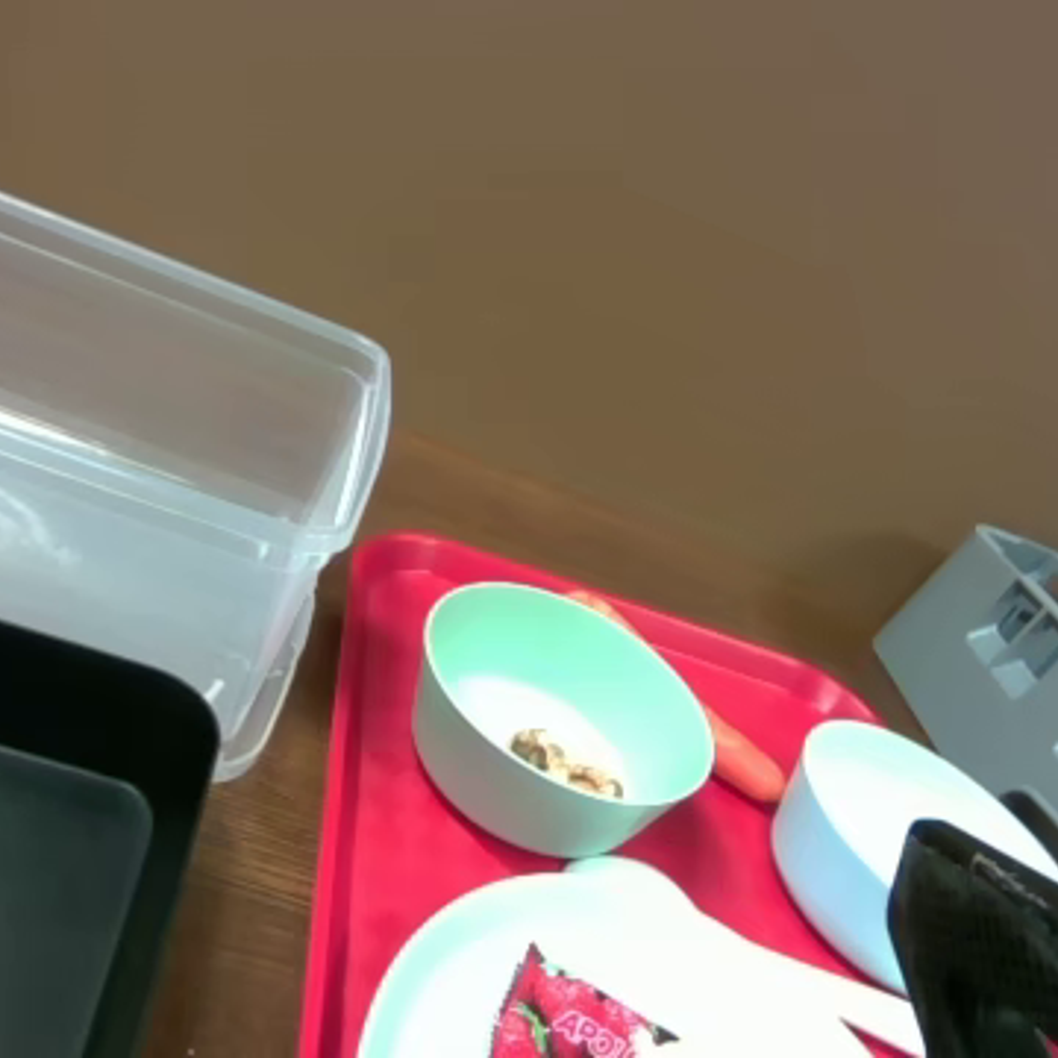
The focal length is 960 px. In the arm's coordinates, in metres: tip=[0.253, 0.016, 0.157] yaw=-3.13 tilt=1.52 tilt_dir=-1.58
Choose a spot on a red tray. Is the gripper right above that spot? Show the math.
Red tray: at (407, 853)
Where the gripper would land: below the image
Offset right in the image ≈ 0.060 m
Offset up in the image ≈ 0.162 m
Image right, in the arm's axes = (cos(yaw), sin(yaw)) = (cos(-3.13), sin(-3.13)) = (-1.000, -0.012)
Image up, in the arm's axes = (-sin(yaw), cos(yaw)) = (0.012, -1.000)
Move = offset right * image right + offset up * image up = 0.060 * (-1.000, -0.012) + 0.162 * (0.012, -1.000) = (-0.058, -0.163) m
Goal = tip + move = (0.253, 0.016) + (-0.058, -0.163) = (0.195, -0.147) m
Length of the move = sqrt((-0.058)^2 + (-0.163)^2) = 0.173 m
Lined up (within 0.02 m)? 0.173 >= 0.02, so no
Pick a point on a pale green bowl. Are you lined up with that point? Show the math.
Pale green bowl: at (530, 662)
Where the gripper would land: below the image
Offset right in the image ≈ 0.106 m
Offset up in the image ≈ 0.269 m
Image right, in the arm's axes = (cos(yaw), sin(yaw)) = (cos(-3.13), sin(-3.13)) = (-1.000, -0.012)
Image up, in the arm's axes = (-sin(yaw), cos(yaw)) = (0.012, -1.000)
Move = offset right * image right + offset up * image up = 0.106 * (-1.000, -0.012) + 0.269 * (0.012, -1.000) = (-0.103, -0.270) m
Goal = tip + move = (0.253, 0.016) + (-0.103, -0.270) = (0.150, -0.254) m
Length of the move = sqrt((-0.103)^2 + (-0.270)^2) = 0.289 m
Lined up (within 0.02 m)? 0.289 >= 0.02, so no
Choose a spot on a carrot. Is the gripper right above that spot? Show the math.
Carrot: at (745, 765)
Where the gripper would land: below the image
Offset right in the image ≈ 0.211 m
Offset up in the image ≈ 0.249 m
Image right, in the arm's axes = (cos(yaw), sin(yaw)) = (cos(-3.13), sin(-3.13)) = (-1.000, -0.012)
Image up, in the arm's axes = (-sin(yaw), cos(yaw)) = (0.012, -1.000)
Move = offset right * image right + offset up * image up = 0.211 * (-1.000, -0.012) + 0.249 * (0.012, -1.000) = (-0.208, -0.252) m
Goal = tip + move = (0.253, 0.016) + (-0.208, -0.252) = (0.045, -0.236) m
Length of the move = sqrt((-0.208)^2 + (-0.252)^2) = 0.327 m
Lined up (within 0.02 m)? 0.327 >= 0.02, so no
